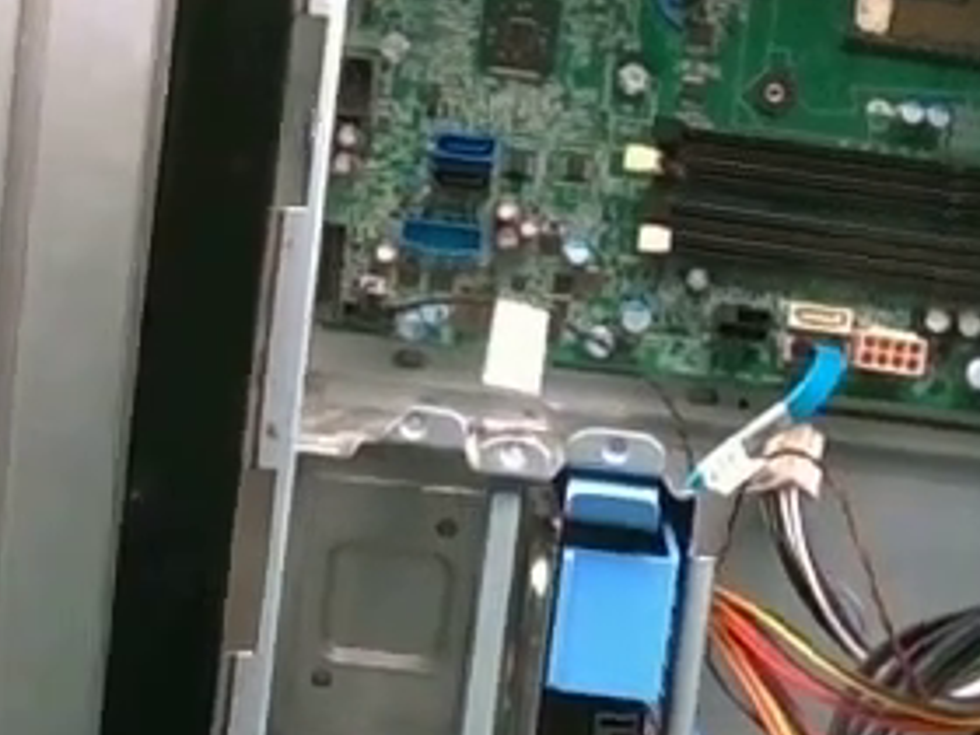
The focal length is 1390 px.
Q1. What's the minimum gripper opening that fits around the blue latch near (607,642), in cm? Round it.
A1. 2 cm

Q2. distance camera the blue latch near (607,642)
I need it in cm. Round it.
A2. 25 cm

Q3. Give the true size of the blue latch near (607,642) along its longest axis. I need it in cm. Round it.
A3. 4 cm

